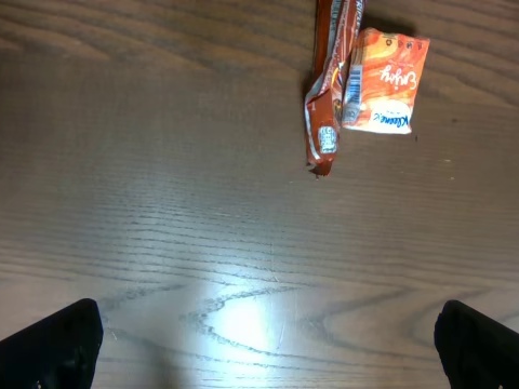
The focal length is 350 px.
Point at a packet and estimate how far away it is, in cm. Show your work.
Pixel: (388, 58)
Edge pixels: (374, 131), (393, 35)
Apparent size = sqrt((393 - 374)^2 + (131 - 35)^2) = 98 px
Real size ≈ 7.1 cm
Distance from the camera = focal length * real size / apparent size = 350 * 7.1 / 98 = 25.4 cm
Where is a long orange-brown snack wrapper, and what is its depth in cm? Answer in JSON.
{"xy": [331, 31], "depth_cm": 25.0}
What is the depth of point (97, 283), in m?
0.299
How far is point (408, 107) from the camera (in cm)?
26.7
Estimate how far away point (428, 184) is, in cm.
31.9
